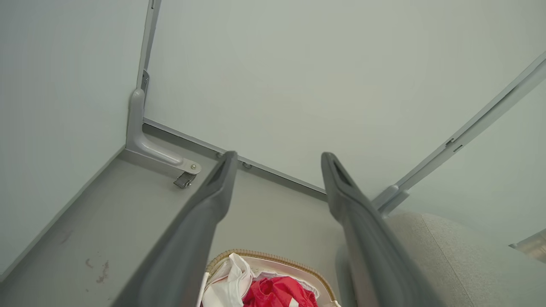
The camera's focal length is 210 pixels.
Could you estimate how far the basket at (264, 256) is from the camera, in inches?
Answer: 17.3 inches
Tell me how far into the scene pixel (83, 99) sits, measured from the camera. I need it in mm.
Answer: 320 millimeters
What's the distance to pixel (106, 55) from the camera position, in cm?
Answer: 32.9 centimeters
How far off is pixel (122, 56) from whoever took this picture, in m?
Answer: 0.375 meters
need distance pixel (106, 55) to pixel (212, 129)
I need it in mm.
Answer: 375 millimeters
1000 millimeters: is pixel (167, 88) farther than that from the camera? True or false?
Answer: false
